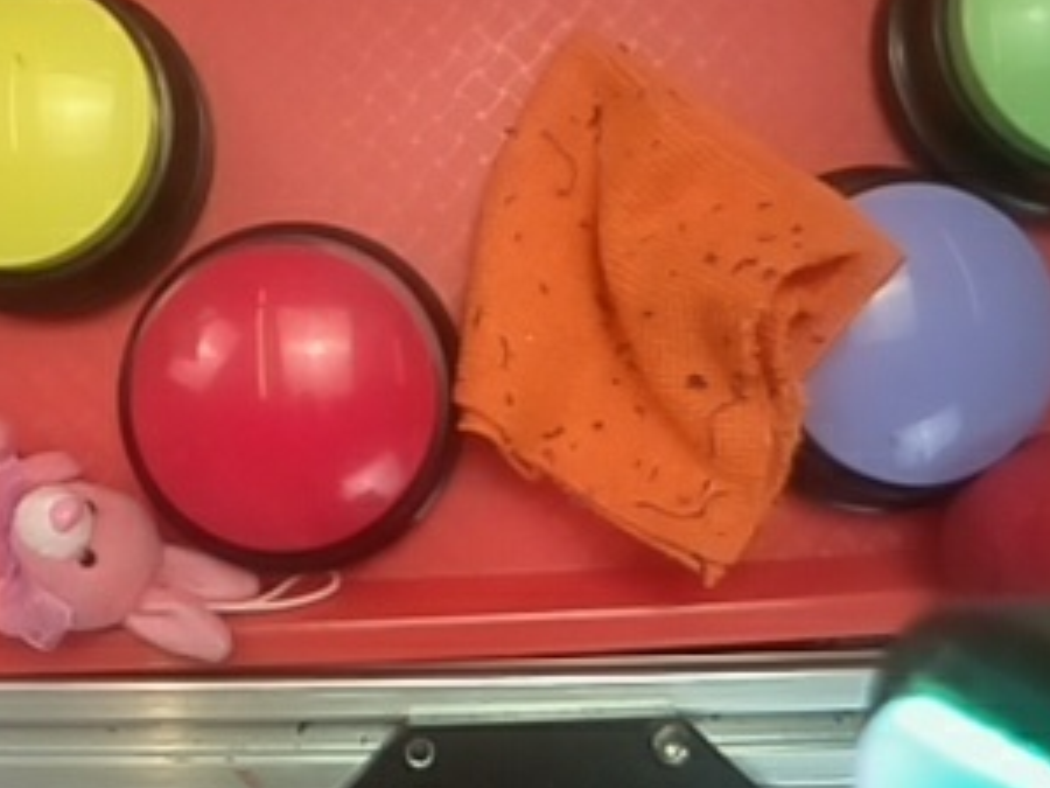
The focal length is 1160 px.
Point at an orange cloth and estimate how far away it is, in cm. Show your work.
Location: (663, 281)
Edges: (548, 477), (746, 135)
Size in the image = sqrt((746 - 548)^2 + (477 - 135)^2) = 395 px
Physical size: about 9.3 cm
Depth = focal length * physical size / size in the image = 1160 * 9.3 / 395 = 27.3 cm
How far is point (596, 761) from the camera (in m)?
0.276
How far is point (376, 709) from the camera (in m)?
0.293
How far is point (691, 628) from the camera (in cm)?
29.0
